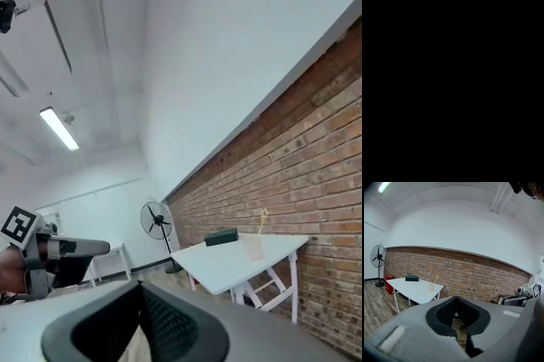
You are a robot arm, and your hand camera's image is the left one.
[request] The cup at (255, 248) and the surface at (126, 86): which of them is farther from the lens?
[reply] the surface at (126, 86)
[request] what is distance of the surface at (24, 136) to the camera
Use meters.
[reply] 2.12 meters
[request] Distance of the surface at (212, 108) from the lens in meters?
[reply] 1.02 meters
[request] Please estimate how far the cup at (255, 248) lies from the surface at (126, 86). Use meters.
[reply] 2.60 meters
